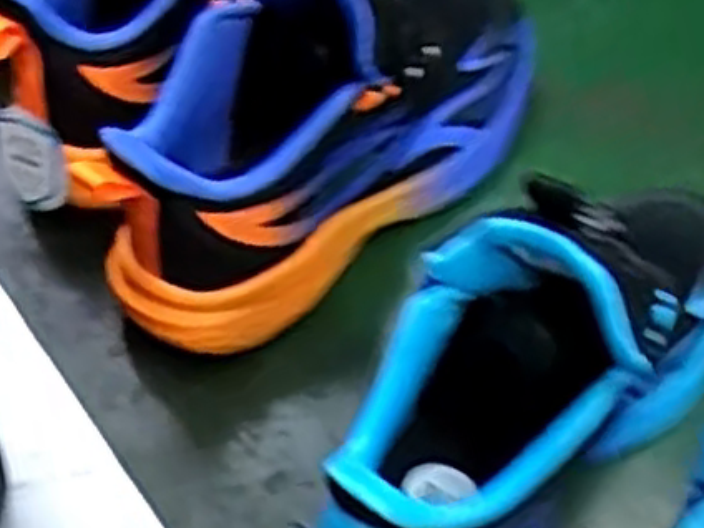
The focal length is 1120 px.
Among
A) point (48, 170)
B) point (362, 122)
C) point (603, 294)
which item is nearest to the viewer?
point (603, 294)

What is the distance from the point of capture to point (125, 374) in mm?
478

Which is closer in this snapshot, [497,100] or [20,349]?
[20,349]

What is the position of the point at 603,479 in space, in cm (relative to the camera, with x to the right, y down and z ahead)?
(10.0, 8.6, 45.3)

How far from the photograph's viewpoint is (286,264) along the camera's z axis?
0.47 meters

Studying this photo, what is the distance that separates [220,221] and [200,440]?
0.325 ft

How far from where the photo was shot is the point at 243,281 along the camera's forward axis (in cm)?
46.1

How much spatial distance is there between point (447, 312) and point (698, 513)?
0.11 meters

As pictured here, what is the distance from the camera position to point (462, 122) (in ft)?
1.72

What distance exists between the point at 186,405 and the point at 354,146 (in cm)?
13.1

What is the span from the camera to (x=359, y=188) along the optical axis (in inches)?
19.17

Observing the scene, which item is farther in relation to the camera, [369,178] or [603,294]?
[369,178]

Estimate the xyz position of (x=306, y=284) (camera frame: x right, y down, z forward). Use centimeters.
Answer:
(-2.0, 0.9, 47.9)

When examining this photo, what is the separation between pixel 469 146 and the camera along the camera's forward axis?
0.53 m

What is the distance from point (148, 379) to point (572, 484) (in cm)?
18.1

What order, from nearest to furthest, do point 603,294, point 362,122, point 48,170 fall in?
point 603,294 < point 362,122 < point 48,170

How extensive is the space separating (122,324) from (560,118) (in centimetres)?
26.3

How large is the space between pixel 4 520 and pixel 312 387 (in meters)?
0.14

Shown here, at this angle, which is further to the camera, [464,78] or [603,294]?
[464,78]

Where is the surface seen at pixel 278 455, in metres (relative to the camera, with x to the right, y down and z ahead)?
(-0.031, 0.079, 0.464)

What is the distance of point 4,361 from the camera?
0.47m

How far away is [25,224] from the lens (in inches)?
20.92

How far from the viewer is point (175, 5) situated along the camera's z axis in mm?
480
